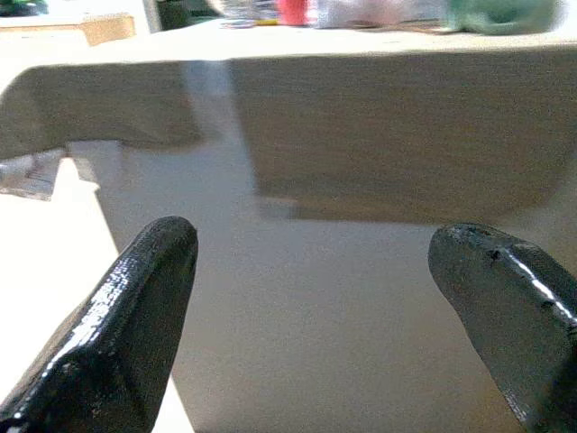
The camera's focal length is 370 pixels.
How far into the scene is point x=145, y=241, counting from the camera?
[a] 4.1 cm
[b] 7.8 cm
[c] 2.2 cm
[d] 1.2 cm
b
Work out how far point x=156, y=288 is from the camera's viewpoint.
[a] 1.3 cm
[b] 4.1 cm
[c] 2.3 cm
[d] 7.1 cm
d
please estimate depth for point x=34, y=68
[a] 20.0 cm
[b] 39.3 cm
b
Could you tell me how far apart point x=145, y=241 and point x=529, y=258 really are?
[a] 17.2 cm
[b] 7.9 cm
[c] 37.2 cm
b
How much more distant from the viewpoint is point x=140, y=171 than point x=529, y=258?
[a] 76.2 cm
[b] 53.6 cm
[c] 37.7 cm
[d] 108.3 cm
c
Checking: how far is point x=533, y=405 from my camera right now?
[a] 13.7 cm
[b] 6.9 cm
b
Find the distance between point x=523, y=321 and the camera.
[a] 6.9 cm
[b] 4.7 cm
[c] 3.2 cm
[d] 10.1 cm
a
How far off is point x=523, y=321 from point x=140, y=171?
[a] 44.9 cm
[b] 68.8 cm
a
